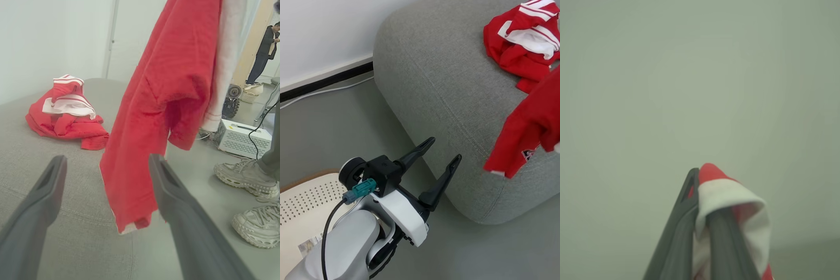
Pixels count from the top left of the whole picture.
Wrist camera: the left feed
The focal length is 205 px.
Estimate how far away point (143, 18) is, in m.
1.39
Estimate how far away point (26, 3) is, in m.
0.74
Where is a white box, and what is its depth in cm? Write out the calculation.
Position in the image: (243, 138)
Endpoints: (236, 155), (245, 124)
Size in the image = √((245 - 236)² + (155 - 124)²) = 32 px
Actual size ≈ 20.1 cm
Depth = focal length · actual size / size in the image = 205 · 20.1 / 32 = 128.8 cm
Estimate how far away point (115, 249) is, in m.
0.33
